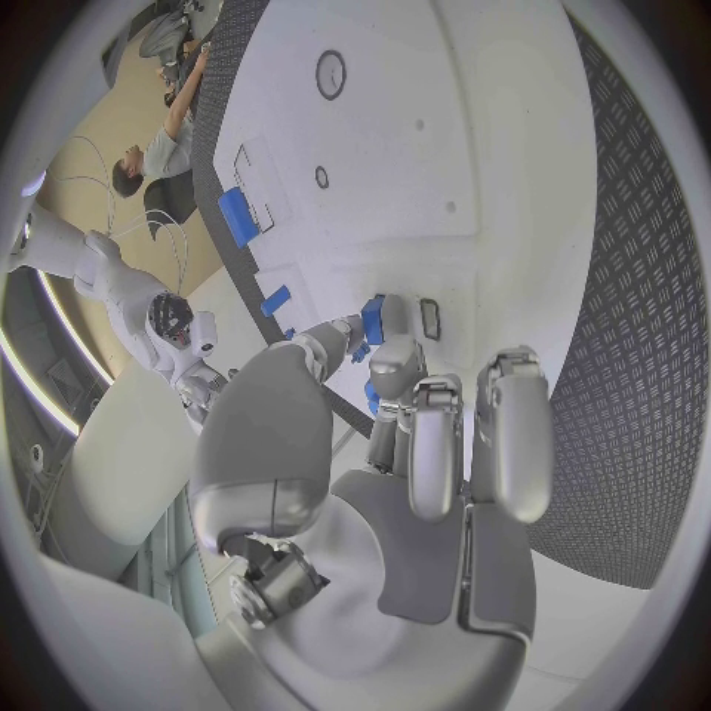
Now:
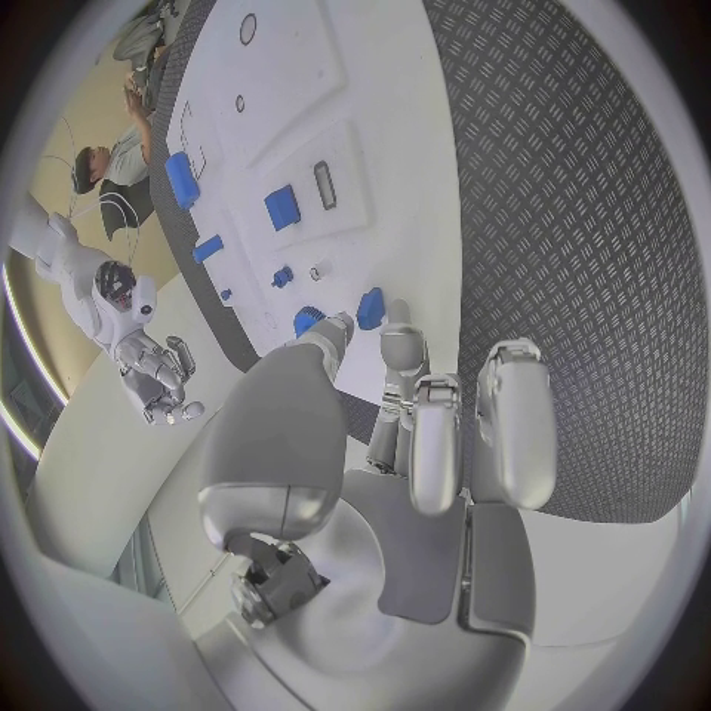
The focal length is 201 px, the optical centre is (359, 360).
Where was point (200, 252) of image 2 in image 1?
[268, 305]
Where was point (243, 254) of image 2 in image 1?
[314, 311]
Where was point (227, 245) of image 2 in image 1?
[295, 297]
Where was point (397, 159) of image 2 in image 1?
[514, 332]
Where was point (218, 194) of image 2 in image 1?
[284, 246]
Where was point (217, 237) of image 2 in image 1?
[284, 288]
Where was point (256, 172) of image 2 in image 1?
[340, 255]
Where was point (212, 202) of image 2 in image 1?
[276, 248]
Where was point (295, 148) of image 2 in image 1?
[397, 261]
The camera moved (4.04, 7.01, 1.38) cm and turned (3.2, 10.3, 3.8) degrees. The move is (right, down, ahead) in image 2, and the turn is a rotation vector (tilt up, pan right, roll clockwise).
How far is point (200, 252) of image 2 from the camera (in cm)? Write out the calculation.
Same point in image 1: (268, 305)
Lens distortion: too large to triangulate
Estimated depth: about 17.5 cm
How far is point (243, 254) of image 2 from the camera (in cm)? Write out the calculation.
Same point in image 1: (314, 311)
Lens distortion: too large to triangulate
Estimated depth: about 19.5 cm
